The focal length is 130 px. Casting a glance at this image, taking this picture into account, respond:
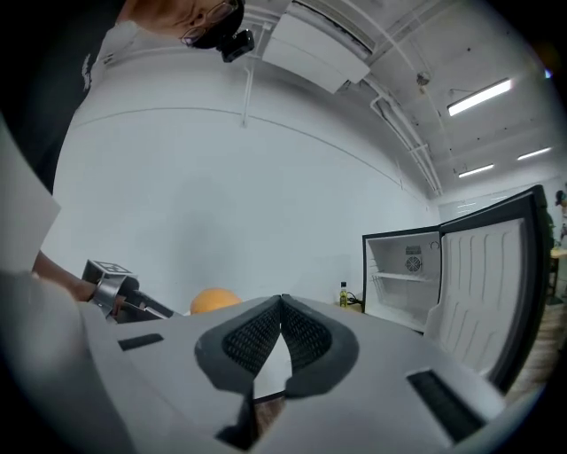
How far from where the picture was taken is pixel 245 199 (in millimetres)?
702

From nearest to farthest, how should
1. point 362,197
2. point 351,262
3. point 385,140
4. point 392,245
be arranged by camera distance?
point 392,245 → point 351,262 → point 362,197 → point 385,140

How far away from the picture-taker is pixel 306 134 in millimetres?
976

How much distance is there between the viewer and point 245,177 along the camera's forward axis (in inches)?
28.29

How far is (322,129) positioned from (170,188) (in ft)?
4.237

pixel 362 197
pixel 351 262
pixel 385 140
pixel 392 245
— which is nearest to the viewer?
pixel 392 245

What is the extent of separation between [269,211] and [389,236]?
619mm

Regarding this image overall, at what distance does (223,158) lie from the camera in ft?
2.215

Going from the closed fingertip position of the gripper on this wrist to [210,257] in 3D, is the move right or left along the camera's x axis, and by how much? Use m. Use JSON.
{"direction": "left", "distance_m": 0.346}

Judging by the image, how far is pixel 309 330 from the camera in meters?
0.073

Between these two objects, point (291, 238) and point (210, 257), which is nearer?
point (210, 257)

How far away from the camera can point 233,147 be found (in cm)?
70.6

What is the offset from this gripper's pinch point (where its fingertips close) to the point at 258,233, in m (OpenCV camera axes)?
(-0.131, -0.022, 0.602)

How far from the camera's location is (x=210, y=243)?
1.960 ft

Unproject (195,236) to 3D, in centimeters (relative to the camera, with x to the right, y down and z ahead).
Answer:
(-42.3, 4.1, 57.0)

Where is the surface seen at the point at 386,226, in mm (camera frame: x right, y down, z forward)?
(1172, -14, 1308)

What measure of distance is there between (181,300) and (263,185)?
0.740 m

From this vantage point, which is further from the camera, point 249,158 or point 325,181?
point 325,181

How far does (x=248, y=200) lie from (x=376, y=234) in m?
0.683

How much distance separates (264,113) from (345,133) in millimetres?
938

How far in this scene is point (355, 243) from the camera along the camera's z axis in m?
1.023

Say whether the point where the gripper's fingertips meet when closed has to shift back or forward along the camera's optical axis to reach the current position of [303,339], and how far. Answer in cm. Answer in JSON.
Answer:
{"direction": "back", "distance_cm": 3.0}

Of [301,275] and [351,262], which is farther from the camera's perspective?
[351,262]

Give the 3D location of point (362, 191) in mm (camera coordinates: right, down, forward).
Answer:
(775, -353, 1182)

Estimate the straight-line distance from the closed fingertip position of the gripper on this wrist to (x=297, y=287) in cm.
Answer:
72.5

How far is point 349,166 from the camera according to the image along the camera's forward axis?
115.5 cm

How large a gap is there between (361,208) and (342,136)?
0.796 metres
